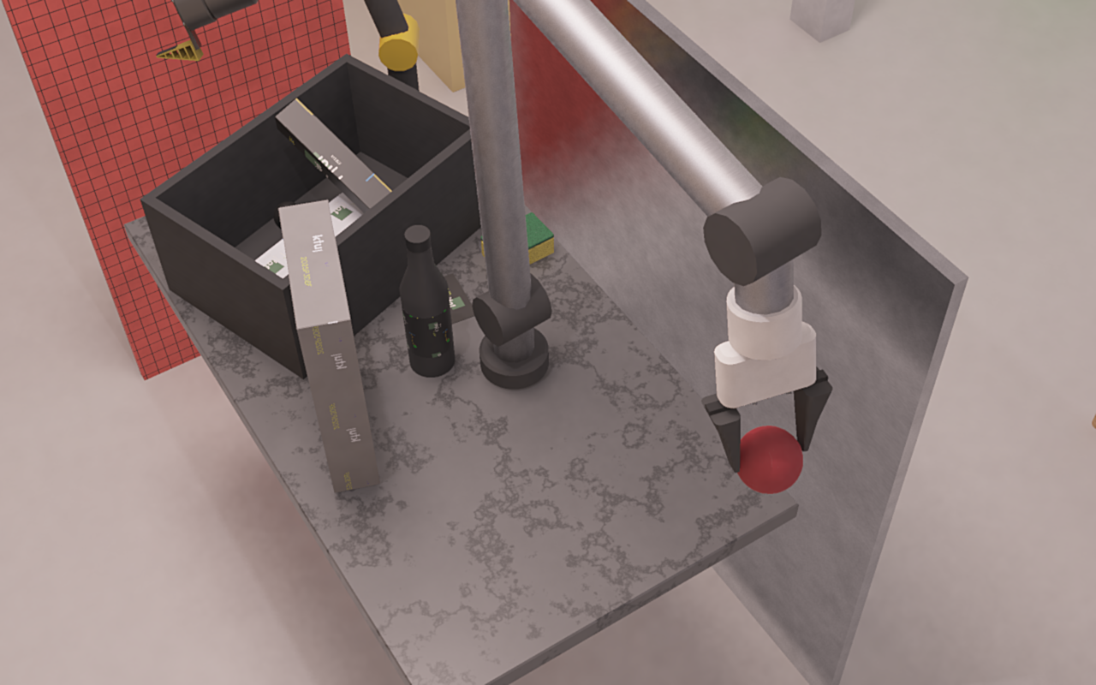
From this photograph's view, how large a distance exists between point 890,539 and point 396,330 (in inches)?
41.33

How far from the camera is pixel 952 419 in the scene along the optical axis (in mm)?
2570

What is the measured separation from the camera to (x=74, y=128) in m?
2.201

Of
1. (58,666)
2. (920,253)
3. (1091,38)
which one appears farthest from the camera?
(1091,38)

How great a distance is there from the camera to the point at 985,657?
2.248m

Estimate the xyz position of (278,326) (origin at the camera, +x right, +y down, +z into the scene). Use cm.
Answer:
(-33.8, -2.0, 171.7)

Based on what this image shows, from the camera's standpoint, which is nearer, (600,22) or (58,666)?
(600,22)

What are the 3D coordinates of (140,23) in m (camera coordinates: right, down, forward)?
(-0.638, -0.500, 2.143)

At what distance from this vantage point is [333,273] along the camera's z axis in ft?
4.849

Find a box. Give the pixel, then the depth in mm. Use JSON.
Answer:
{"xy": [330, 156], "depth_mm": 1790}

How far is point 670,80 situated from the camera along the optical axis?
178.9 cm

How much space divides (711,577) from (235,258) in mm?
1074

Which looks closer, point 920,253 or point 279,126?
point 920,253

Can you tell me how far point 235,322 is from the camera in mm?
1797

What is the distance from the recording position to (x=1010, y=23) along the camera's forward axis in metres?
3.369

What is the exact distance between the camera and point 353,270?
174.2cm

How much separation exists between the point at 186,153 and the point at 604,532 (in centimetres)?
115.3

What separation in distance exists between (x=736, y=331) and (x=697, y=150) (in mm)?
165
